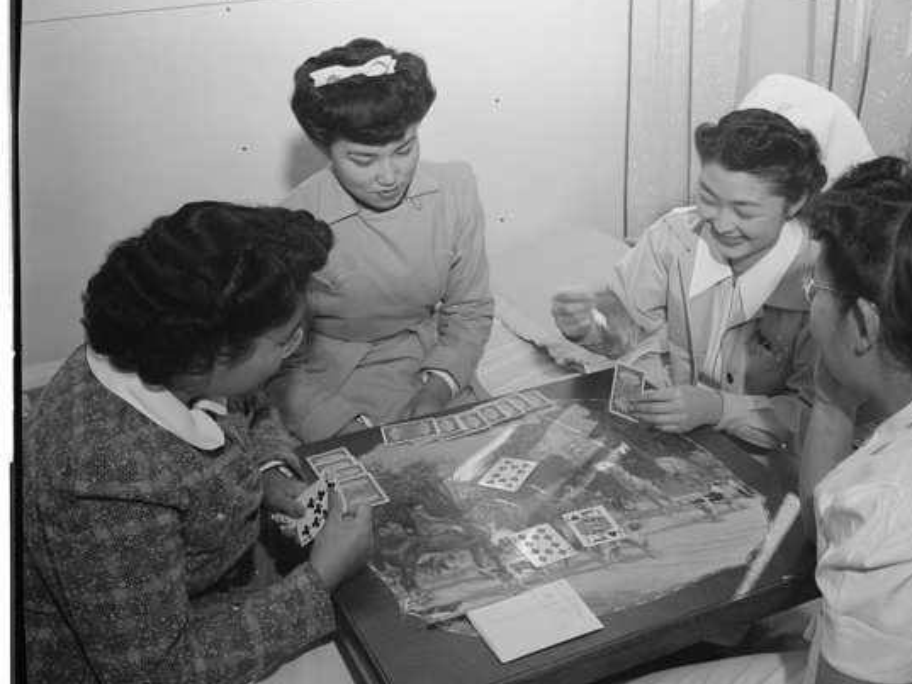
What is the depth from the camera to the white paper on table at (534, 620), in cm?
157.9
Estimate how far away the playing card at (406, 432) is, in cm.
183.7
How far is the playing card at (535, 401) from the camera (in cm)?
187.8
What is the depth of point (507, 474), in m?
1.780
